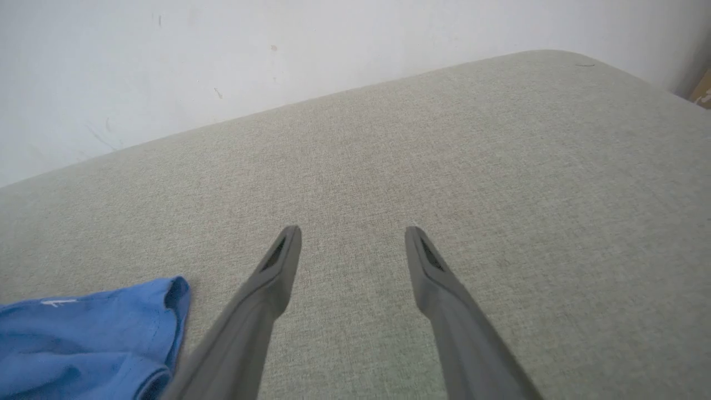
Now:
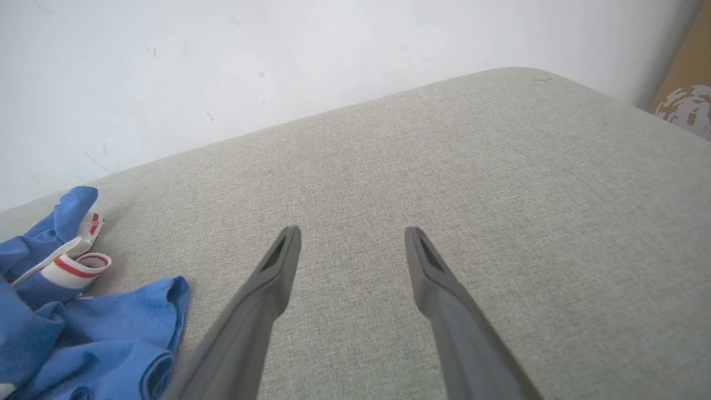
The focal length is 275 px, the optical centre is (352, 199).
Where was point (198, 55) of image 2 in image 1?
[205, 25]
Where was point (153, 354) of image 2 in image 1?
[146, 370]
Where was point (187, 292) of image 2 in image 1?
[188, 293]
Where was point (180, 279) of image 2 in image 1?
[179, 280]
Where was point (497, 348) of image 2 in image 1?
on the gripper
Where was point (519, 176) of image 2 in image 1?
[570, 175]
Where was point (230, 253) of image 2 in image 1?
[238, 249]
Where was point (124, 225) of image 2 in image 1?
[122, 210]
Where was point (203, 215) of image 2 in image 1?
[208, 203]
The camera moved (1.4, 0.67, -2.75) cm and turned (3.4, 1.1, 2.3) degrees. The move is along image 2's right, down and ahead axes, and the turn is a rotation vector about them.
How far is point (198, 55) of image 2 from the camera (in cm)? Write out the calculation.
Same point in image 1: (205, 25)
Lens distortion: small
Corrected for the turn = (205, 25) rotated by (-3.4, -1.1, -2.3) degrees = (197, 51)
Disparity in y = 51 - 55 = -4 px, too small to triangulate
Depth by eye ≈ 45.0 cm
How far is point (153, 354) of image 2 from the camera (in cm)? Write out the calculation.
Same point in image 1: (146, 370)
Lens distortion: small
Corrected for the turn = (146, 370) rotated by (-3.4, -1.1, -2.3) degrees = (137, 405)
Disparity in y = 405 - 354 = 51 px
Pixels from centre = 405 - 199 = 206 px
Depth = (focal length × move down - pixels from centre × move ahead) / disparity = (275 × 0.67 - 206 × (-2.75)) / 51 = (184.25 - (-566.5)) / 51 = 750.75 / 51 = 14.7 cm
